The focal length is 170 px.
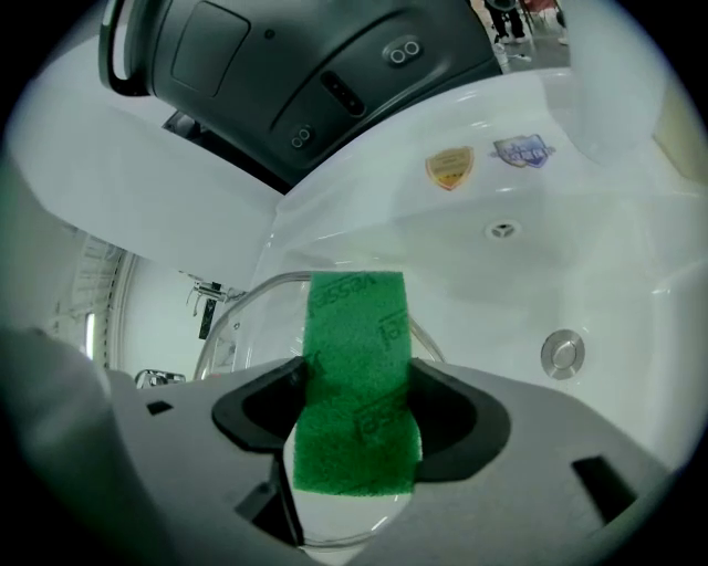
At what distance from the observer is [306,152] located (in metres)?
0.288

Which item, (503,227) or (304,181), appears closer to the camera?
(503,227)

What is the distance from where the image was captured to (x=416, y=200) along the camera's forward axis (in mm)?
121

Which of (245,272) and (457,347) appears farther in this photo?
(245,272)

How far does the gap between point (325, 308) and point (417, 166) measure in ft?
0.444

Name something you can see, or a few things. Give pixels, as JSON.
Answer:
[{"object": "drain", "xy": [563, 353]}]

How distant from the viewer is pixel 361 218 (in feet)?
0.532

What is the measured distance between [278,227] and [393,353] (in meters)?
0.299

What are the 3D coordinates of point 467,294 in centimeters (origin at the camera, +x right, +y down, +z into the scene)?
(12.9, 1.9, 16.9)

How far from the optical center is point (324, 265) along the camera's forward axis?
0.257 m

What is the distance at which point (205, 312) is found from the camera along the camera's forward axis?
1.019 meters

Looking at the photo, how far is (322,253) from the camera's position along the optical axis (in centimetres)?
23.1

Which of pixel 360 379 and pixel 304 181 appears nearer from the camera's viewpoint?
pixel 360 379

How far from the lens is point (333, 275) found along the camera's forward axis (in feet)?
0.354

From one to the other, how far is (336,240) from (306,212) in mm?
92

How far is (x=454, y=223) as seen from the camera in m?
0.112

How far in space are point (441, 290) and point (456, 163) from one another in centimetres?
13.6

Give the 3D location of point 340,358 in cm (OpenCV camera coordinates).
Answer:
(-0.8, 4.7, 9.2)
